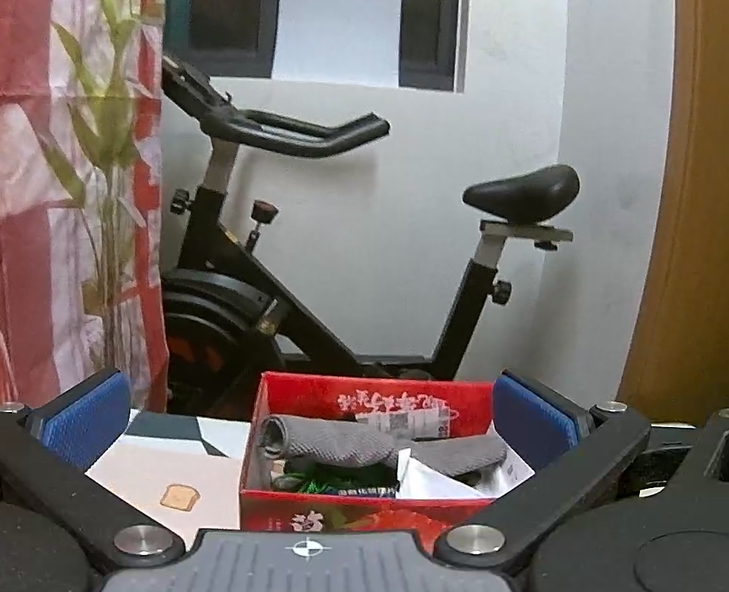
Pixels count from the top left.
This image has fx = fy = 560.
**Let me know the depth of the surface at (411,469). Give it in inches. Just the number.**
22.8

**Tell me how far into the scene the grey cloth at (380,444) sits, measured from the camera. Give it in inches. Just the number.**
23.5

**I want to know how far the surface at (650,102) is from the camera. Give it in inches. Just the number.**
35.6

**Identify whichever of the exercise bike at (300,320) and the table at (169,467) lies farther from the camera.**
exercise bike

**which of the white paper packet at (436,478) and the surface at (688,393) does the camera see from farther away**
surface at (688,393)

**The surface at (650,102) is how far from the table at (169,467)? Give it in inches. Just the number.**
39.4

